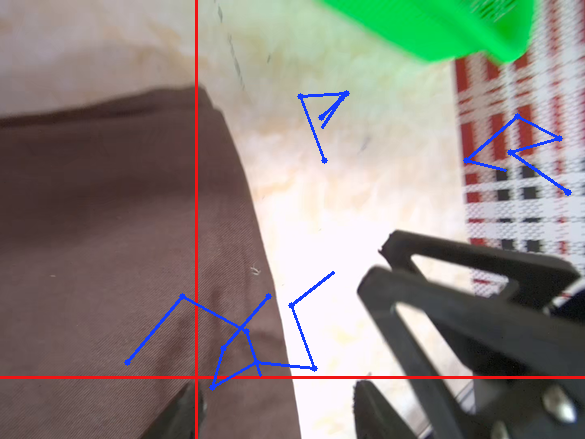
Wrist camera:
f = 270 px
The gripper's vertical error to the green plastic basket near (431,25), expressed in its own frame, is fifteen centimetres up.
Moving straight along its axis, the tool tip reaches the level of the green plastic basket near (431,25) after twenty-eight centimetres.
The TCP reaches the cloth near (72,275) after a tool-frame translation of eleven centimetres left, zero centimetres up and six centimetres forward.
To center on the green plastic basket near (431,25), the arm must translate right.
